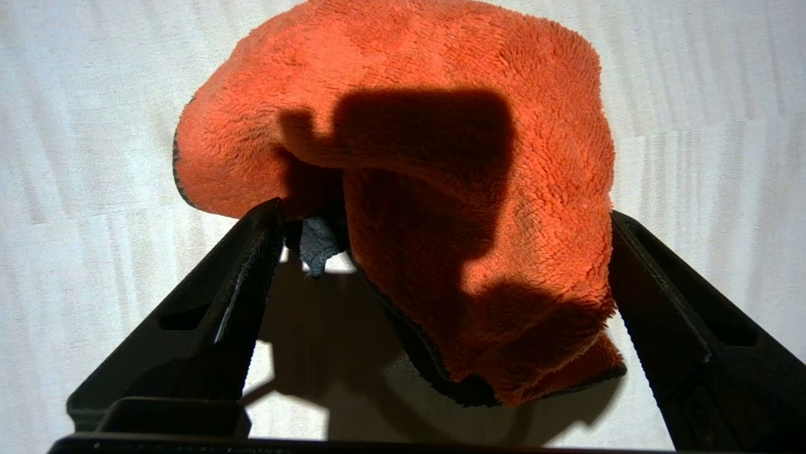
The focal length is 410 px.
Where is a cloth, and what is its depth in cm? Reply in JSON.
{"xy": [441, 94], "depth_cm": 10.1}
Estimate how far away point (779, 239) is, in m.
0.188
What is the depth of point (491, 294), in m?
0.111
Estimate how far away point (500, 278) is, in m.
0.109
